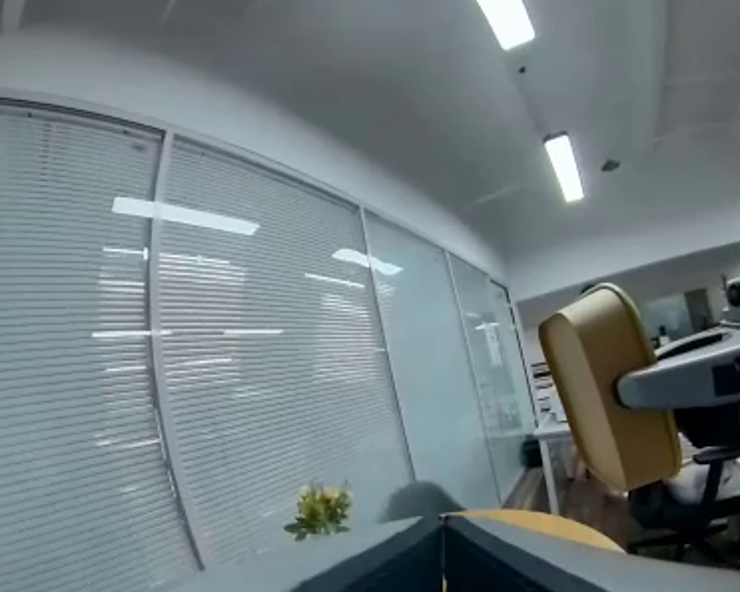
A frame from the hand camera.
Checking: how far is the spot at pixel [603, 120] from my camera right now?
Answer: Approx. 8 feet.
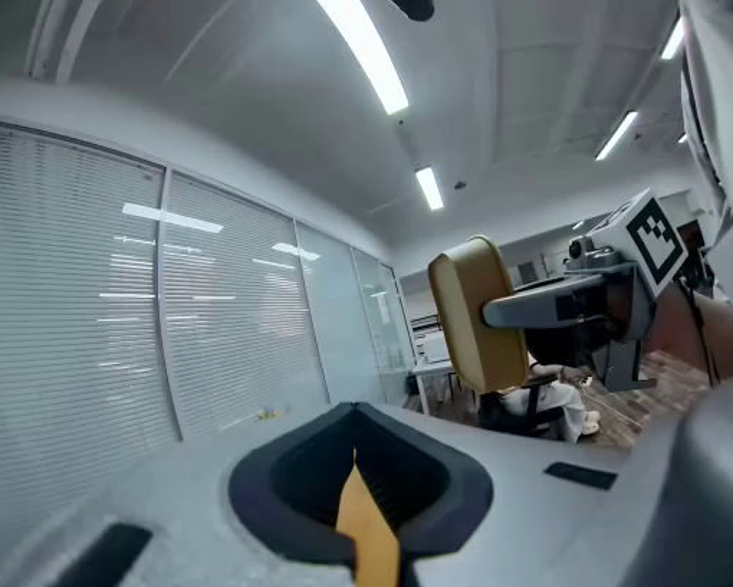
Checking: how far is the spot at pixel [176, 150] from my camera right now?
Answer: Approx. 3 feet.
